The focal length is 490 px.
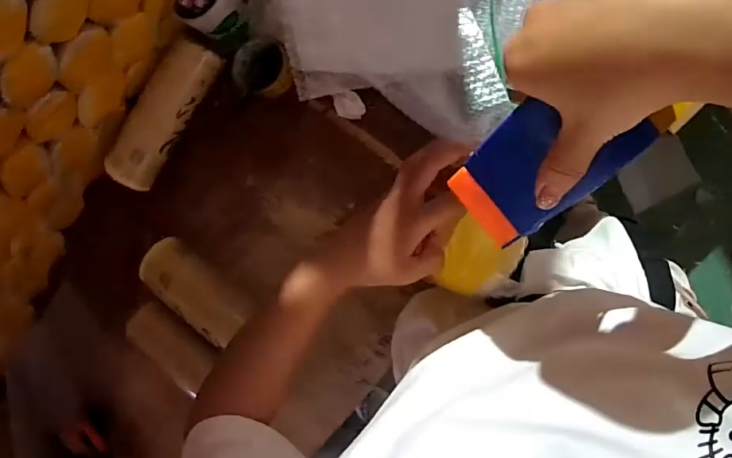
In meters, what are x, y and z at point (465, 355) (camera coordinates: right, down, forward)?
(0.070, 0.094, 0.345)

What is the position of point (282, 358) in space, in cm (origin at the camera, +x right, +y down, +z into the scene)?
(-6.8, 10.6, 38.4)

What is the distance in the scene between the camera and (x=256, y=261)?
0.715 m

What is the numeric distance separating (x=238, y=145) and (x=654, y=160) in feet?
3.572

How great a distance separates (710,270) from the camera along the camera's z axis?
3.807ft

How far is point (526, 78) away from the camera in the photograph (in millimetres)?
190

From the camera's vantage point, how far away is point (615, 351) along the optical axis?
0.929 feet

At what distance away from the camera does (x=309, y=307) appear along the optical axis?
37.9 cm

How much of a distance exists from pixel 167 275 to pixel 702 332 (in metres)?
0.642

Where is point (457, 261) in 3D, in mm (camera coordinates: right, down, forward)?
(70, 25, 375)

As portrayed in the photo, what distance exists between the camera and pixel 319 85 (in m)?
0.588

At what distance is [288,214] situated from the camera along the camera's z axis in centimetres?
69.7

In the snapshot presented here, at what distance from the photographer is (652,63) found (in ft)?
0.440

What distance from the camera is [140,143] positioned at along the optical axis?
2.218 feet
